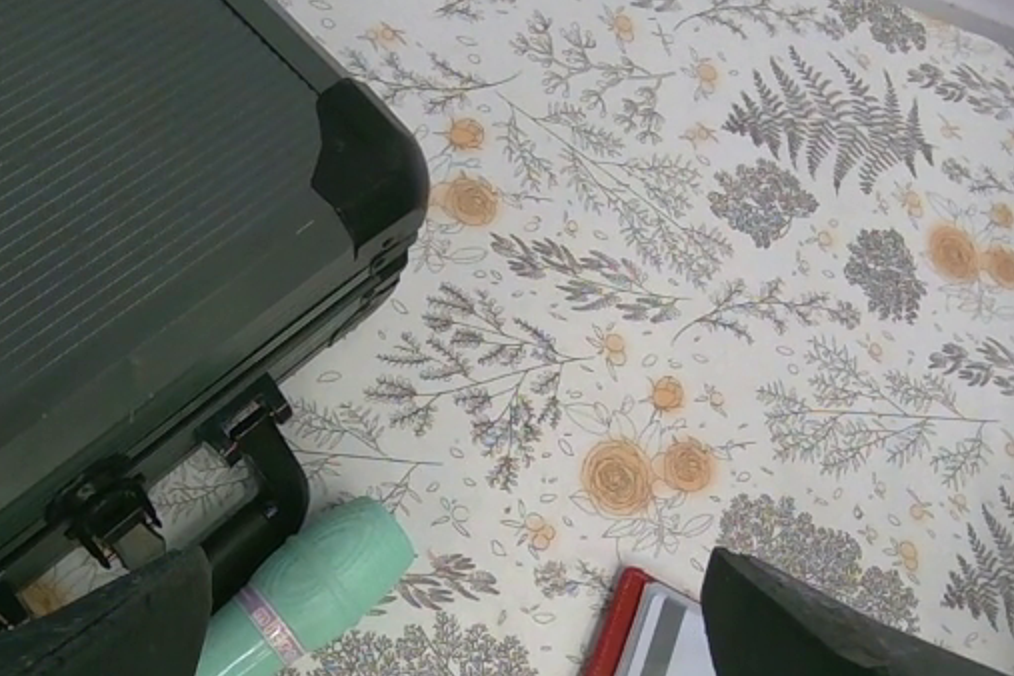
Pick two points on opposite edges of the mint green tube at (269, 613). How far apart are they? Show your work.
Actual size ≈ 3.3 cm
Opposite edges: (248, 586), (301, 653)
Size in pixels = √((301 − 248)² + (653 − 586)²) = 85 px
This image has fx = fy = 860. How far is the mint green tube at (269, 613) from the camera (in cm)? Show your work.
Depth = focal length × actual size ÷ size in pixels = 860 × 3.3 ÷ 85 = 33.4 cm
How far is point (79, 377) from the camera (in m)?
0.257
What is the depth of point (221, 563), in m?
0.345
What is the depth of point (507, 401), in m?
0.423
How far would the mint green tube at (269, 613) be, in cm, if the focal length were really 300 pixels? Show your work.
Depth = focal length × actual size ÷ size in pixels = 300 × 3.3 ÷ 85 = 11.6 cm
